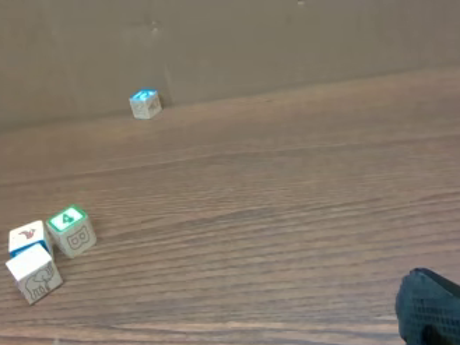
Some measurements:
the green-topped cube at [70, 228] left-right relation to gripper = left
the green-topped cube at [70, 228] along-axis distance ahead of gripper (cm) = 24.1
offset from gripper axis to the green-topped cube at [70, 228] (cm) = 9.6 left / 16.9 down
